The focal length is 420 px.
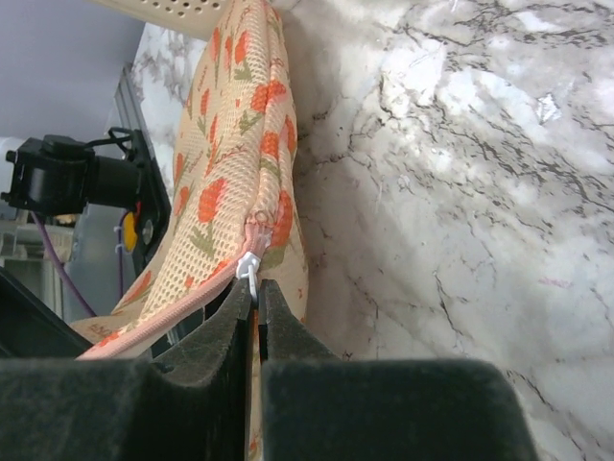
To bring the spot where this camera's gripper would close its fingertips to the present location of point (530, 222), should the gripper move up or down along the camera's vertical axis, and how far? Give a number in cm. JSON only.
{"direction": "up", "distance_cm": 2.2}

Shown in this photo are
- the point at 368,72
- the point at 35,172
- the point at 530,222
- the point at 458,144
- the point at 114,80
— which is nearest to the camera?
the point at 530,222

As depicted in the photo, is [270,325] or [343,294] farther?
[343,294]

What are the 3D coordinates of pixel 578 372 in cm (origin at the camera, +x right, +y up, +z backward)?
(9.2, -4.8, -14.7)

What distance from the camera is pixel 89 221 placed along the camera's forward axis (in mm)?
798

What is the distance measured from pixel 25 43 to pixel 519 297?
0.76 meters

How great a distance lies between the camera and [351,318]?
230mm

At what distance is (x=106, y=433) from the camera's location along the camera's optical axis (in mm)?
29

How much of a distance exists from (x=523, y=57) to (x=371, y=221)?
99 millimetres

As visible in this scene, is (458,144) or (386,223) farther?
(386,223)

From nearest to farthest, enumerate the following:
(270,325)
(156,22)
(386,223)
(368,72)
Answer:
1. (270,325)
2. (386,223)
3. (368,72)
4. (156,22)

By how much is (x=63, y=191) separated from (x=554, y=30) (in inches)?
18.34

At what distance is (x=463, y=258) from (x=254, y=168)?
0.320 ft

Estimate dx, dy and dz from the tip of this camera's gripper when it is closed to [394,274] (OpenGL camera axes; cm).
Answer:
(6.1, -0.2, -6.3)

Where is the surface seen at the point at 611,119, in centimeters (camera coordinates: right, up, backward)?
(10.3, 3.8, -14.8)

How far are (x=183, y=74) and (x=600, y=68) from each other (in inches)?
16.52

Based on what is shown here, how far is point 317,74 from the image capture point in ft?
0.91

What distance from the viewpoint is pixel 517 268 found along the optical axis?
6.53 inches

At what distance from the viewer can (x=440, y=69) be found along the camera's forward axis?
0.666 ft

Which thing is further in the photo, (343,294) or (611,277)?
(343,294)

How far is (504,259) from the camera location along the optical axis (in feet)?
0.56

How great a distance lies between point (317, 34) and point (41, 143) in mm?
342

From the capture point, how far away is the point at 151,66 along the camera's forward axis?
0.58 metres

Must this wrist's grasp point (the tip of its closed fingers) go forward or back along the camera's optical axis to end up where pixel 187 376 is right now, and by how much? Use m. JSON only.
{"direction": "back", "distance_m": 0.109}

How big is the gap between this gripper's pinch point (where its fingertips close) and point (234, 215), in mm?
31

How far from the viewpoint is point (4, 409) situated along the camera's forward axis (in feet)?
0.10

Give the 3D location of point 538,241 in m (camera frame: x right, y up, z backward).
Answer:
(0.086, -0.004, -0.161)
